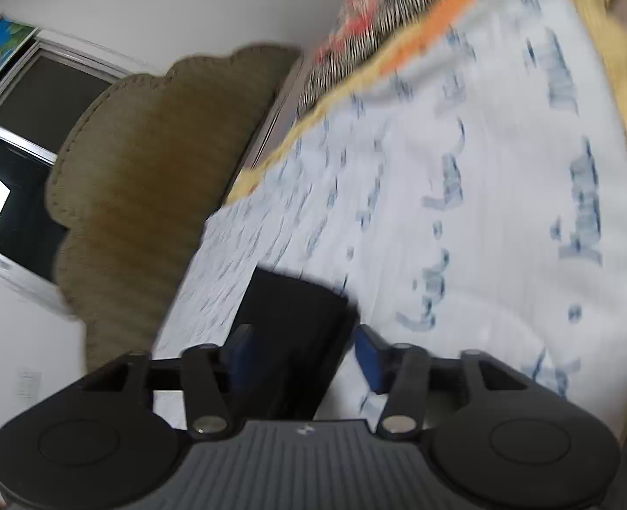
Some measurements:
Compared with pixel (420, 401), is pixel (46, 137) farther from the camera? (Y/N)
Y
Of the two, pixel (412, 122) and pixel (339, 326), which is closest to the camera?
Pixel (339, 326)
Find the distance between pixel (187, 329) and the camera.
20.5 in
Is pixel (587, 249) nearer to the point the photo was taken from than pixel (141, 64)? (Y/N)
Y
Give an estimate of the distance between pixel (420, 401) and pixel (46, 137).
66.8 in
